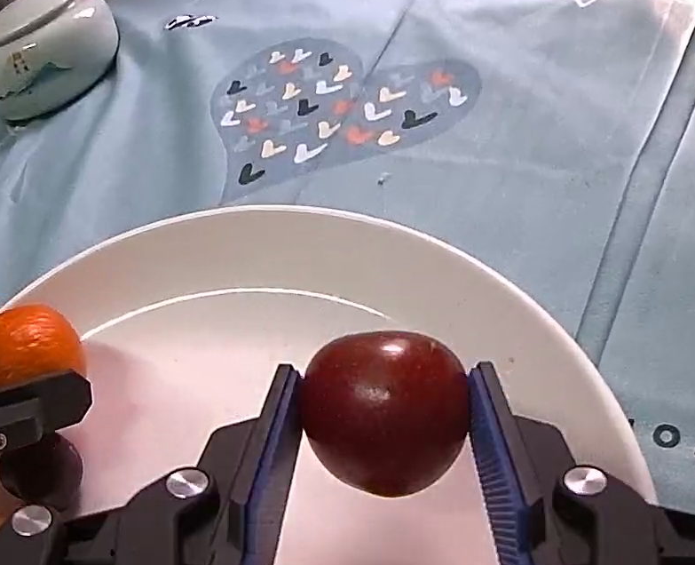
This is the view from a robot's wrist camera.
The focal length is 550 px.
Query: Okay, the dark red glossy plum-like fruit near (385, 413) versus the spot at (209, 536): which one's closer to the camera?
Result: the spot at (209, 536)
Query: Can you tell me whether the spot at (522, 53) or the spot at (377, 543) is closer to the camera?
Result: the spot at (377, 543)
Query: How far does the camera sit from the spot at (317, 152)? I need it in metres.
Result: 0.285 m
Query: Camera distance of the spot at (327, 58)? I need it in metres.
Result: 0.342 m
